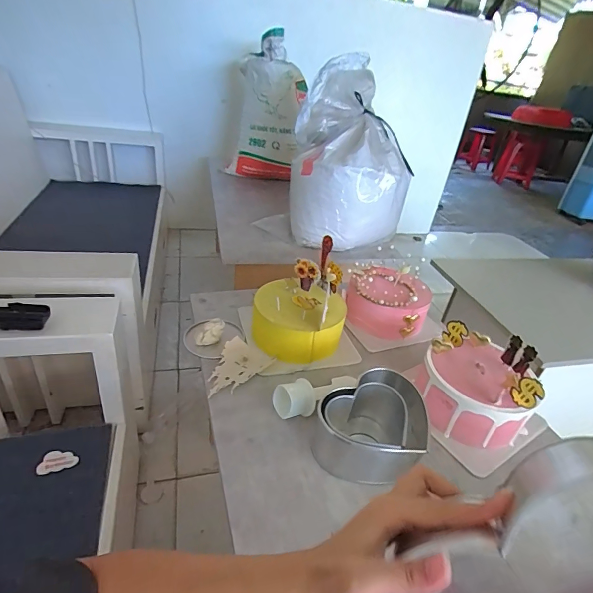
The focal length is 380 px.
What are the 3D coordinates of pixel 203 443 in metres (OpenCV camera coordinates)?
(-0.264, 0.416, 1.071)

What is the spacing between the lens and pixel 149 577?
292mm

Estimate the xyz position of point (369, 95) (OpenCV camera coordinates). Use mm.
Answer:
(230, -632, 1189)

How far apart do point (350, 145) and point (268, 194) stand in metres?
0.551

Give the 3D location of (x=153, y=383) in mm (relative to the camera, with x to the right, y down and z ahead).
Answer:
(-467, 285, 1242)

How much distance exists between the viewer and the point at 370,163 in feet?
3.407

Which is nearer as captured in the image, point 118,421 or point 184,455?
point 118,421

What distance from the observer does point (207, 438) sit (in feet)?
3.548

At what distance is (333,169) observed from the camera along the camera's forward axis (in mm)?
1047

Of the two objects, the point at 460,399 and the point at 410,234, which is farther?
the point at 410,234

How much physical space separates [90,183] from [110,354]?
1.473 m

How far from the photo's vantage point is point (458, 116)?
2.420 meters

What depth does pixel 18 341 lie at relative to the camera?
61.3 centimetres

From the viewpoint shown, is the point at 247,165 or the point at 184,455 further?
the point at 247,165

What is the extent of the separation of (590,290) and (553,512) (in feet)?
4.109

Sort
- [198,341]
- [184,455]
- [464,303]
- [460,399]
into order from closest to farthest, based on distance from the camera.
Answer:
[460,399], [198,341], [184,455], [464,303]

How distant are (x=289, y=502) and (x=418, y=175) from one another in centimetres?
246.6

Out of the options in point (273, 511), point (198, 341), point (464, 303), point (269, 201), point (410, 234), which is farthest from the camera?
point (410, 234)

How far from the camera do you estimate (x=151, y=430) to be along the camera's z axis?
1.036 metres

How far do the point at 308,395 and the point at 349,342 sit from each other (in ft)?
0.614

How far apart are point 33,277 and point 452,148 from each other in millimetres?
2512

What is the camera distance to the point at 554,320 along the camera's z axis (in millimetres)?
1280

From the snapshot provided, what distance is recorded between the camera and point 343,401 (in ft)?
1.803
